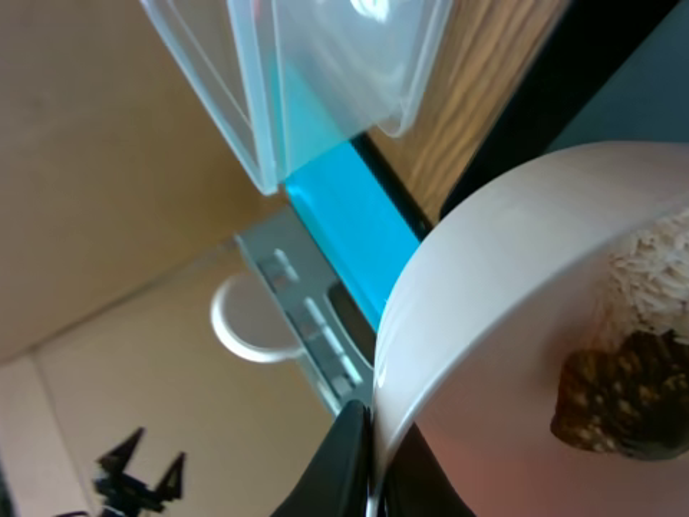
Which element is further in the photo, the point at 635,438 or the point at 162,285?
the point at 162,285

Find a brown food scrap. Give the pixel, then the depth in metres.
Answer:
(636, 397), 0.123 metres

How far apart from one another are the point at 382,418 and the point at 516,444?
7.6 centimetres

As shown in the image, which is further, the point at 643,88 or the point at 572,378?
the point at 643,88

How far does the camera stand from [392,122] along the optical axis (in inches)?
13.52

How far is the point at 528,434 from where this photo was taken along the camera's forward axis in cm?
13.5

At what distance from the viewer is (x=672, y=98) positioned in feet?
0.48

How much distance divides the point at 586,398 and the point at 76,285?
3.420 ft

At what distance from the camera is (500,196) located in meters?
0.09

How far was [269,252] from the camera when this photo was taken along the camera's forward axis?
29.80 inches

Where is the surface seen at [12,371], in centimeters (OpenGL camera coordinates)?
(-73.7, -25.0, -107.5)

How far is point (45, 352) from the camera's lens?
1091 millimetres

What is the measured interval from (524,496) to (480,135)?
0.19m

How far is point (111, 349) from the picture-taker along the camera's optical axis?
110.6 centimetres

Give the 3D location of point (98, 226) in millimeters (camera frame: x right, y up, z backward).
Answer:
(-434, 57, -848)

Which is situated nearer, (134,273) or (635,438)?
(635,438)

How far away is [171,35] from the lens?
0.997 ft

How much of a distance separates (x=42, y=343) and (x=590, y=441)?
4.036 feet
